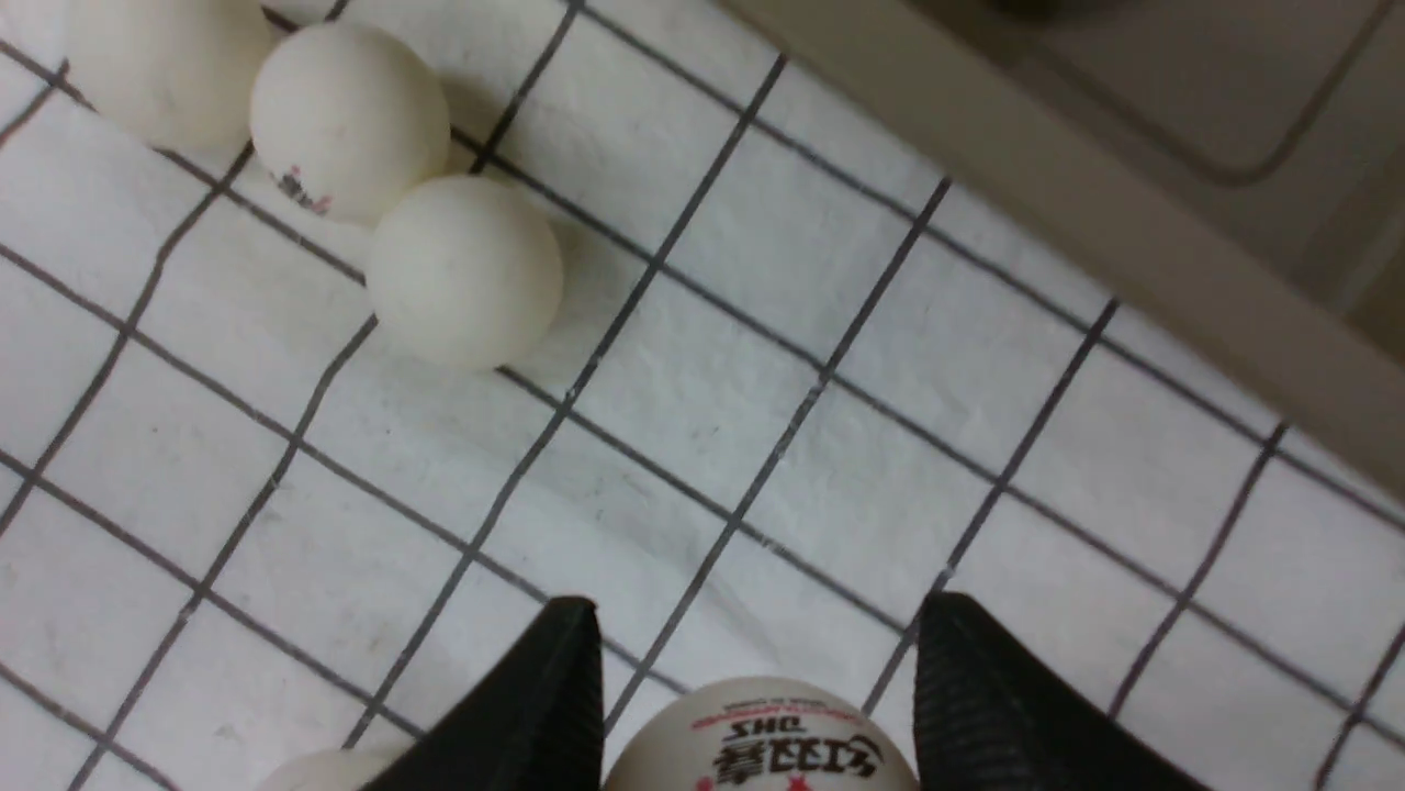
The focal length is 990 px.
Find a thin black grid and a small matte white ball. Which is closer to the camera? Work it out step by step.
Thin black grid: pixel (188, 166), depth ≈ 23.4 cm
Small matte white ball: pixel (465, 276), depth ≈ 20.0 cm
Comparison: 20.0 < 23.4
Closer: small matte white ball
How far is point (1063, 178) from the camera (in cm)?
14.8
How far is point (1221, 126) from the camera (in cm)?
23.5
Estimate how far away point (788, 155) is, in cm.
23.4
